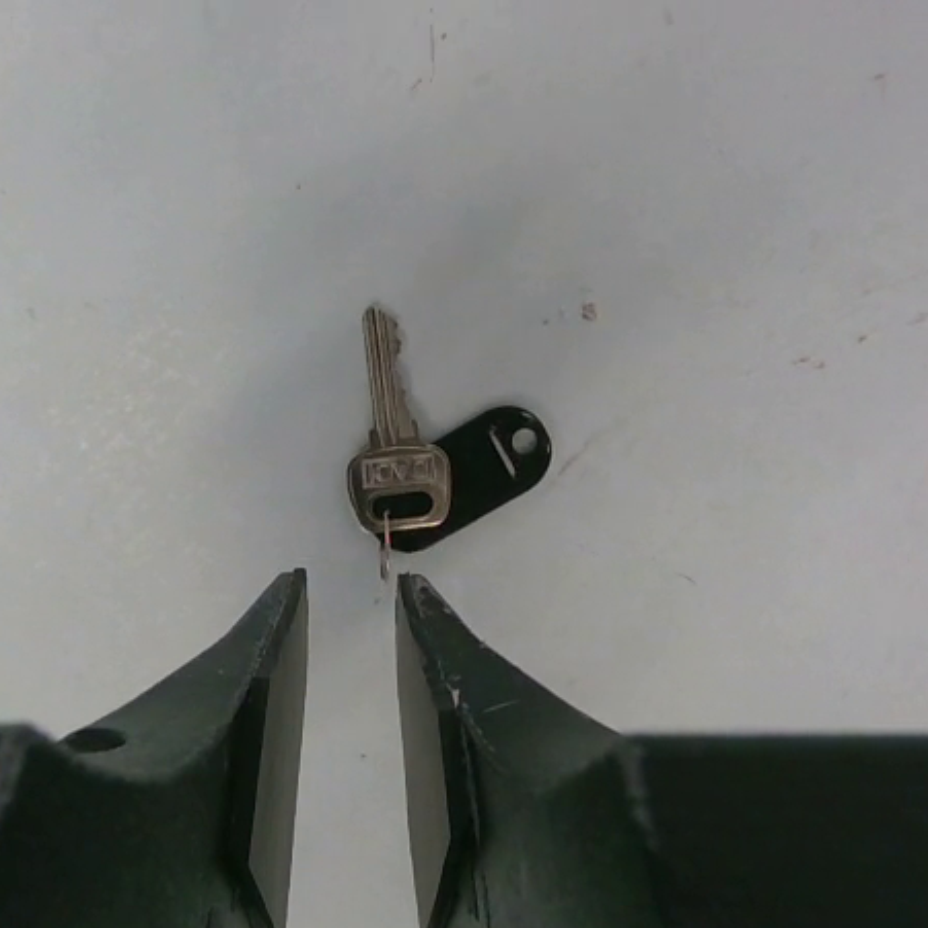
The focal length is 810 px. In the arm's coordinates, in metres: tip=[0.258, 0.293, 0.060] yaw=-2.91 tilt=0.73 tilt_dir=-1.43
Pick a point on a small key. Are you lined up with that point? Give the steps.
Small key: at (400, 482)
Where the gripper would land if lowered straight down: (336, 537)
Offset right in the picture ≈ 0.016 m
Offset up in the picture ≈ 0.014 m
Picture right, in the arm's axes = (cos(yaw), sin(yaw)) = (cos(-2.91), sin(-2.91)) = (-0.973, -0.230)
Picture up, in the arm's axes = (-sin(yaw), cos(yaw)) = (0.230, -0.973)
Move = offset right · picture right + offset up · picture up = 0.016 · (-0.973, -0.230) + 0.014 · (0.230, -0.973) = (-0.012, -0.017) m
Goal = tip + move = (0.258, 0.293) + (-0.012, -0.017) = (0.246, 0.276) m
Length of the move = √((-0.012)² + (-0.017)²) = 0.021 m
Lined up (within 0.02 m)? 0.021 ≥ 0.02, so no
